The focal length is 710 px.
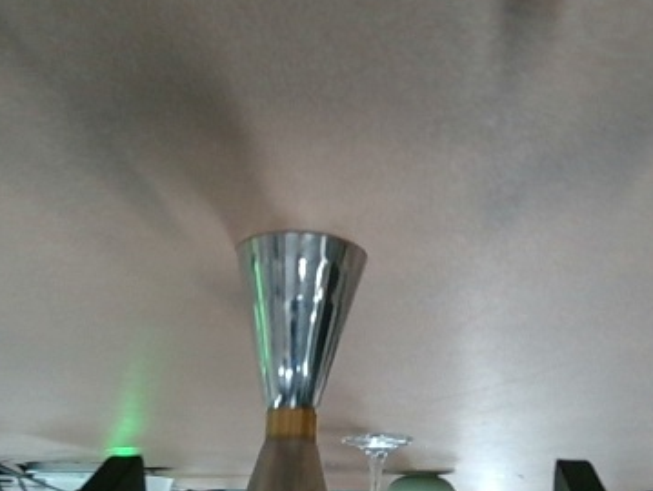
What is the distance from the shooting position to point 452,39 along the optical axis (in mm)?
121

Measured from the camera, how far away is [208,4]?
0.385ft

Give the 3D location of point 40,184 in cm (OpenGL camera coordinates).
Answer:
(-7.2, 1.5, -18.5)

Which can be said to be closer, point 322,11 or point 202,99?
point 322,11

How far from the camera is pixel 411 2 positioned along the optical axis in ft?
0.37

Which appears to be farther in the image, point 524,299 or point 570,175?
point 524,299

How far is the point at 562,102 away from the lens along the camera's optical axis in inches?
5.37

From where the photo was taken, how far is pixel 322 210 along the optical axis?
19.1 centimetres

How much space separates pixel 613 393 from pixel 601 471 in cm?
70.7

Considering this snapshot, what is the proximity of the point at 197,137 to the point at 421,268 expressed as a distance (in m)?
0.10

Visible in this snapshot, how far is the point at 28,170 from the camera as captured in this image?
17.8 cm

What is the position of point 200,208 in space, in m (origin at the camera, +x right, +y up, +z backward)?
(-0.033, 0.010, -0.194)

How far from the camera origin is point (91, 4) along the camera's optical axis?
0.12 metres

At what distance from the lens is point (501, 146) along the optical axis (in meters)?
0.15

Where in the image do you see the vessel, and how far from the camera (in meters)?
(295,320), 0.207 meters

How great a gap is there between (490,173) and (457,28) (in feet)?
0.18

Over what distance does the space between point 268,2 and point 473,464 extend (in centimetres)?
91.5

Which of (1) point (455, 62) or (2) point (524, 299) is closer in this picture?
(1) point (455, 62)
